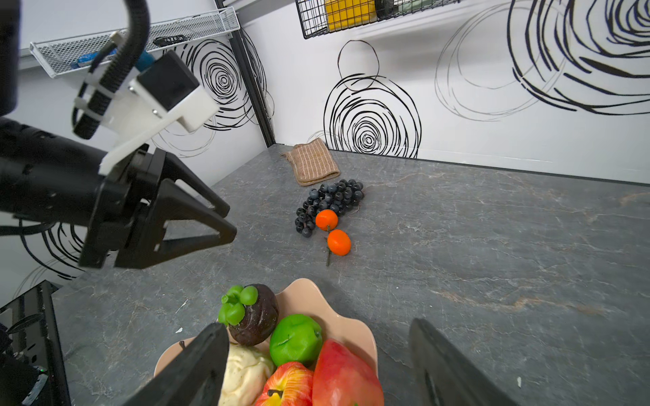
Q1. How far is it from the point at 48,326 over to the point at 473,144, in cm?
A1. 93.0 cm

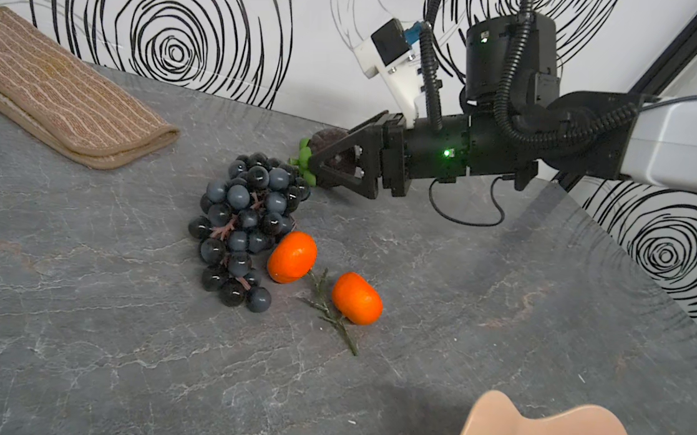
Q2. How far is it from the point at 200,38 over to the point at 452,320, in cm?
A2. 44.4 cm

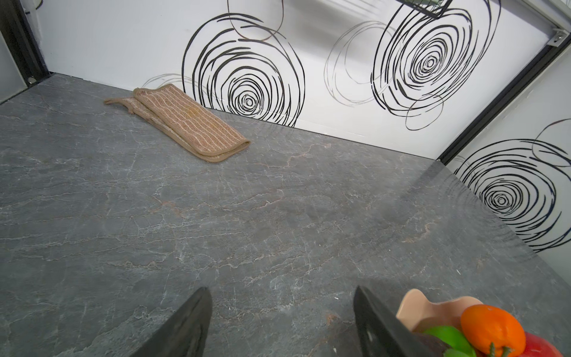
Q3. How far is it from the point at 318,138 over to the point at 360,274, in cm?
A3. 36.2 cm

